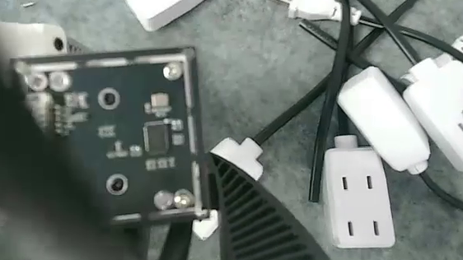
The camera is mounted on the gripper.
For this photo, is the dark circuit board or the double-outlet block closer to the camera?
dark circuit board
Work out how far the double-outlet block at (359, 195) is from the dark circuit board at (116, 135). Measure in centimeters.
13.6
Tell me how wide the double-outlet block is. Measure in centimeters.
3.1
